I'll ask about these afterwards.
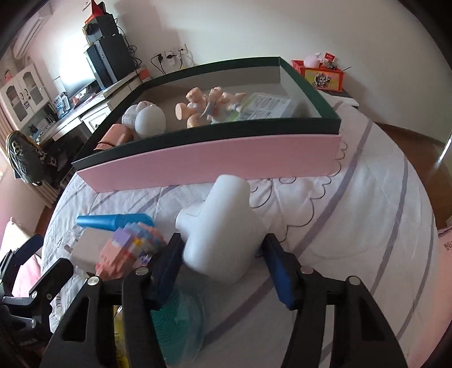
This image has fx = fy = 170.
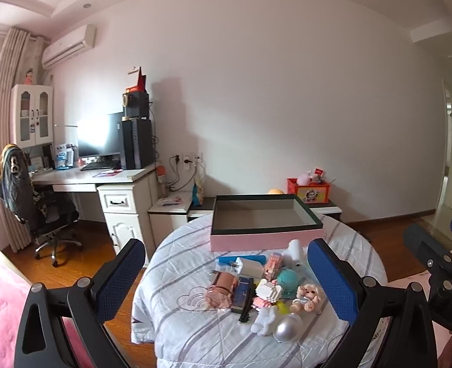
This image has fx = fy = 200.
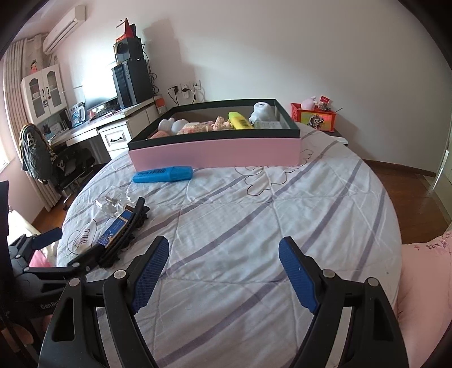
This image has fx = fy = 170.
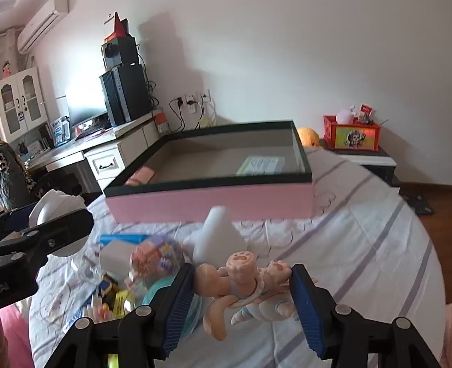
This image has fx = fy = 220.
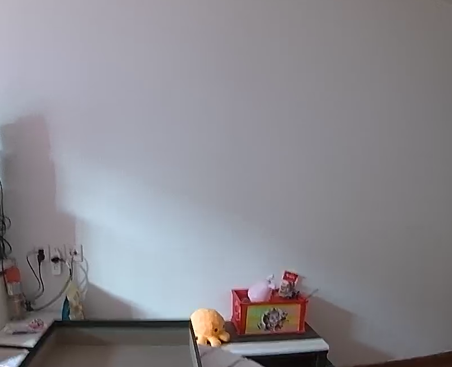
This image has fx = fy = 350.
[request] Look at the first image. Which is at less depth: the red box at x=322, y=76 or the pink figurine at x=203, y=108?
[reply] the pink figurine
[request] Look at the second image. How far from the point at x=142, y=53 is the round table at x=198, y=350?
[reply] approximately 200.5 centimeters
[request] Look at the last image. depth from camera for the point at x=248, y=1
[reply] approximately 178.6 centimeters
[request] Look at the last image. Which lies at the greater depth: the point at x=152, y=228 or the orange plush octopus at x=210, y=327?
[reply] the point at x=152, y=228
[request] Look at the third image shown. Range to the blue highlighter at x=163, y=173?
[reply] approximately 24.7 centimeters
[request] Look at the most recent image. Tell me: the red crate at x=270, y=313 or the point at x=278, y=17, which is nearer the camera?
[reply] the red crate at x=270, y=313
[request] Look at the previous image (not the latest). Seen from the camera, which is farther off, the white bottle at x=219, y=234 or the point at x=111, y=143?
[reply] the point at x=111, y=143
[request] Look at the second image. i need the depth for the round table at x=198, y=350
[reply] approximately 20.5 centimeters
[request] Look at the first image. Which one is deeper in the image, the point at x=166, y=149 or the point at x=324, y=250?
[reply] the point at x=166, y=149
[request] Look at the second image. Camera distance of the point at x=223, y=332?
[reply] approximately 23.2 centimeters
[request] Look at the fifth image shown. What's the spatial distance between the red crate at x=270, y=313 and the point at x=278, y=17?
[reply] approximately 156.1 centimeters
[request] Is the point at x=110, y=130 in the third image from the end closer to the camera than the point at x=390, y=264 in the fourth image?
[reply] no
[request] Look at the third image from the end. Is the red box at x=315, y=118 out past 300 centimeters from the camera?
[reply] no
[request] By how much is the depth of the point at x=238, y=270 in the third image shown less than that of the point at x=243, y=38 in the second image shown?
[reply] 121.9 centimeters
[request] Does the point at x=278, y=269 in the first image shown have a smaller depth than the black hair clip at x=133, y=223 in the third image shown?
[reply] yes
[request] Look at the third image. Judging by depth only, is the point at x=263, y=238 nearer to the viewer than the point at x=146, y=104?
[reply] yes
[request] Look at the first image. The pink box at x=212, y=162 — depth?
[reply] approximately 13.9 centimeters
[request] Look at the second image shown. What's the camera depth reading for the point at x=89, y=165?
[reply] approximately 156.0 centimeters
